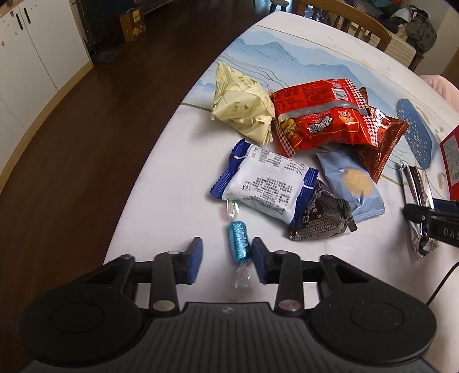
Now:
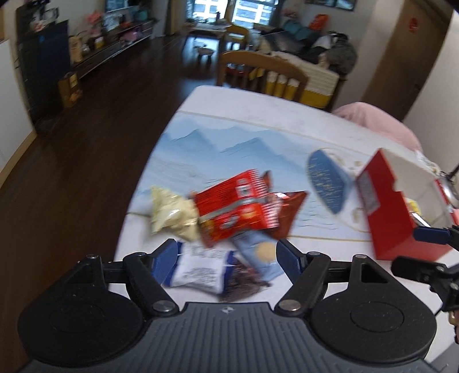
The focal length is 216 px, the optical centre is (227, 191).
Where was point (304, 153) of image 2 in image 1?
[392, 95]
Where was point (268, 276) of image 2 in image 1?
[357, 216]
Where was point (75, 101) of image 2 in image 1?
[137, 35]
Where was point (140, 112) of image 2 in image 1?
[207, 48]
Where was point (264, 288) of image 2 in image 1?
[347, 232]
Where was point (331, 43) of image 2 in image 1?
[411, 16]
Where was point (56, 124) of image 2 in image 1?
[116, 55]
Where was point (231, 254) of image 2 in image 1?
[310, 173]
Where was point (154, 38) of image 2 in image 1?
out of view
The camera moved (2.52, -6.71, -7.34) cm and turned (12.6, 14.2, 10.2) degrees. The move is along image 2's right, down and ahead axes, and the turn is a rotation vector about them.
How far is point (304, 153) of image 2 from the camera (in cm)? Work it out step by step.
Same point in image 1: (392, 95)
Lens distortion: too large to triangulate
Estimated depth ≈ 47.1 cm
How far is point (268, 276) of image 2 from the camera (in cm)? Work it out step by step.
Same point in image 1: (357, 216)
Lens distortion: too large to triangulate
Estimated depth ≈ 26.0 cm
